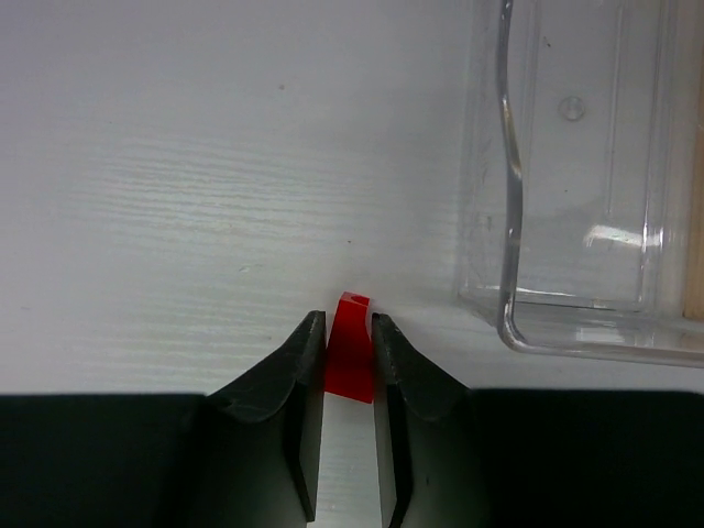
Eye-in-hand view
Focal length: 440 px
**Question:** Give an estimate of the distance between pixel (534, 277) and pixel (640, 344). [millimetres] Digits only.
**Answer:** 45

**Question:** Quick one: depth of pixel (63, 156)? [millimetres] Digits only.
**Answer:** 164

**Question:** What's the z-distance of pixel (534, 277) from the camera? [millimetres] Digits only.
**Answer:** 156

**Question:** what is distance of pixel (153, 117) to the camera
[millimetres] Digits only.
**Answer:** 163

**Question:** Where along the depth axis is pixel (70, 298), counting from the camera? [millimetres] Digits only.
**Answer:** 163

**Question:** How far from the camera would you say pixel (640, 344) is? [millimetres] Digits only.
**Answer:** 155

